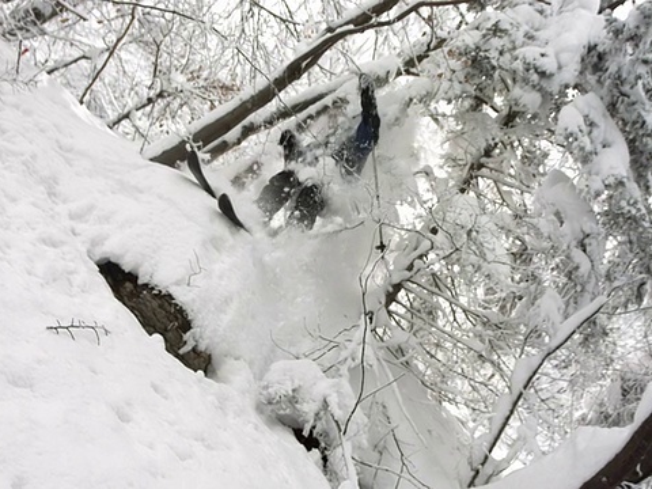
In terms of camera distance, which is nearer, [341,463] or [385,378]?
[341,463]

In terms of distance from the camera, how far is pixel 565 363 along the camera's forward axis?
6513 millimetres

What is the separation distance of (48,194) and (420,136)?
3.57 m

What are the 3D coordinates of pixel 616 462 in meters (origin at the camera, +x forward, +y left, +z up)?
(4.30, -1.73, -1.30)

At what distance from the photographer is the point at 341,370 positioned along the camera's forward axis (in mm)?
5436

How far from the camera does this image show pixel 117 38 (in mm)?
7370

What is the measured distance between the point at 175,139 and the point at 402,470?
358cm

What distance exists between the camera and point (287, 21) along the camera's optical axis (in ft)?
21.3

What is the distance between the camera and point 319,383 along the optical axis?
4.77 metres

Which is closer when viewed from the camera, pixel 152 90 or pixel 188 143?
pixel 188 143

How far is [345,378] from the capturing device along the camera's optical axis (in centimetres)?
518

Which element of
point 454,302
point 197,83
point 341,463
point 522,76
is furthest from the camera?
point 197,83

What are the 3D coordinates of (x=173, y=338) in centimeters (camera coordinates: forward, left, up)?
(459, 100, -62)

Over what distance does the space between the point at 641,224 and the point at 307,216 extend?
8.89ft

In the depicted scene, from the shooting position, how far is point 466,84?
6.10m

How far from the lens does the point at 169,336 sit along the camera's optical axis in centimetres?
460

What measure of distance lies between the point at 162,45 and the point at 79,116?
2075 millimetres

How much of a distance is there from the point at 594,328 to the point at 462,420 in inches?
85.5

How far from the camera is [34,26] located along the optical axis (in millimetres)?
7206

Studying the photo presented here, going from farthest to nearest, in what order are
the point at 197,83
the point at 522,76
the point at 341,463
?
1. the point at 197,83
2. the point at 522,76
3. the point at 341,463

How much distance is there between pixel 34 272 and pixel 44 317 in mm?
470

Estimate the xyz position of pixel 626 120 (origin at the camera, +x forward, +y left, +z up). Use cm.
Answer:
(551, -230, 95)

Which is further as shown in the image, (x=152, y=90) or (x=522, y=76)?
(x=152, y=90)
